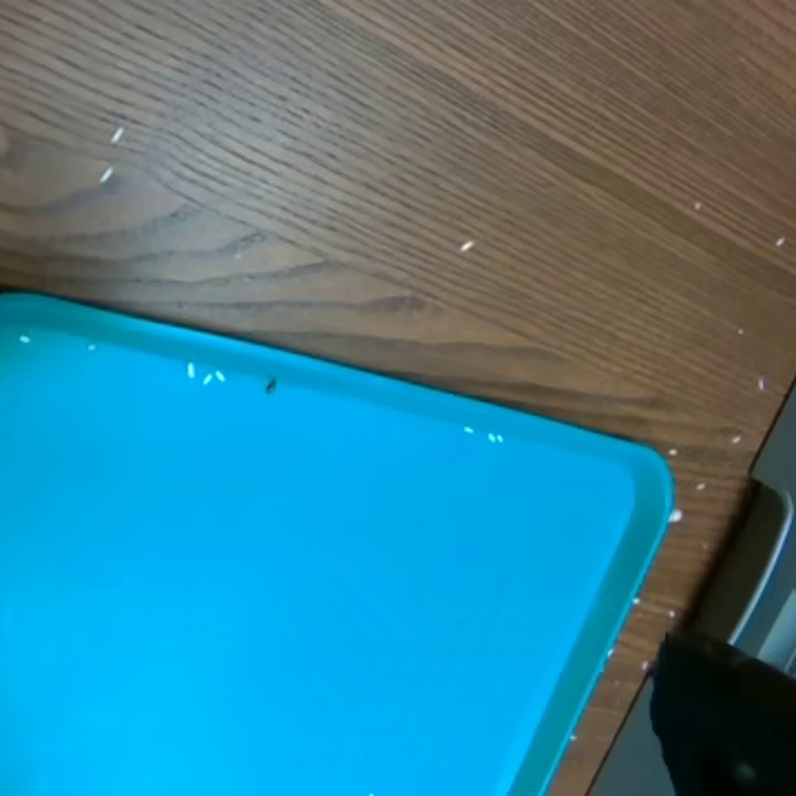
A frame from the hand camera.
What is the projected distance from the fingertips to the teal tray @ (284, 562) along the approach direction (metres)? 0.203
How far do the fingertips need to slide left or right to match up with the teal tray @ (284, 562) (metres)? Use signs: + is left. +0.015
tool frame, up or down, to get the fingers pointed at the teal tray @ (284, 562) down
